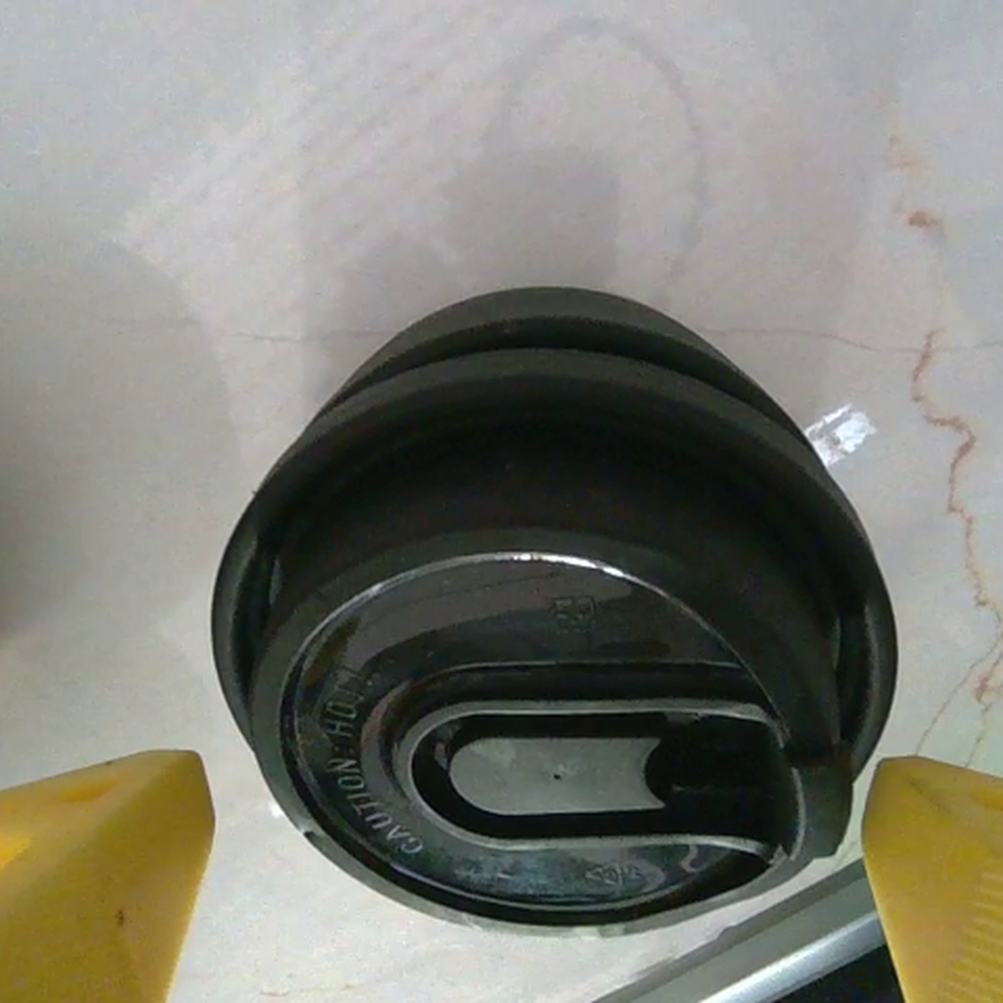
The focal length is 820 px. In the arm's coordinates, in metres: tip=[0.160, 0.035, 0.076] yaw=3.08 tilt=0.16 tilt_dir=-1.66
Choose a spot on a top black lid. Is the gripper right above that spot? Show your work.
Top black lid: pixel (552, 690)
Spot straight below the gripper: (538, 775)
Offset right in the picture ≈ 0.002 m
Offset up in the picture ≈ 0.013 m
Picture right, in the arm's axes = (cos(yaw), sin(yaw)) = (cos(3.08), sin(3.08)) = (-0.998, 0.062)
Picture up, in the arm's axes = (-sin(yaw), cos(yaw)) = (-0.062, -0.998)
Move = offset right * picture right + offset up * picture up = 0.002 * (-0.998, 0.062) + 0.013 * (-0.062, -0.998) = (-0.003, -0.013) m
Target = tip + move = (0.160, 0.035) + (-0.003, -0.013) = (0.157, 0.022) m
Distance to move = sqrt((-0.003)^2 + (-0.013)^2) = 0.013 m
Lined up (within 0.02 m)? 0.013 < 0.02, so yes
